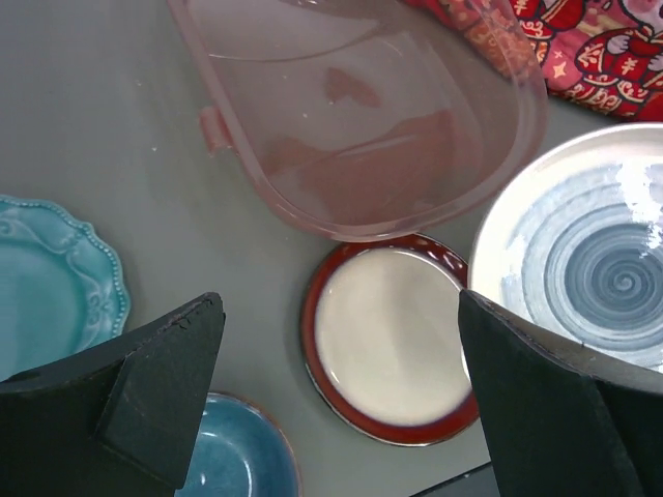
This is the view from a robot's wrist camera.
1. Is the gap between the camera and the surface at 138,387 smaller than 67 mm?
No
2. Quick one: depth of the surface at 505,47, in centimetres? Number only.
54.9
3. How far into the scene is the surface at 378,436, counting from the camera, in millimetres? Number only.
338
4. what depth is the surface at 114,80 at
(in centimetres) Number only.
42.4
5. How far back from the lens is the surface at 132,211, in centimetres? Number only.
37.8
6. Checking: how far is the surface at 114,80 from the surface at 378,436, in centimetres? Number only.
44.0
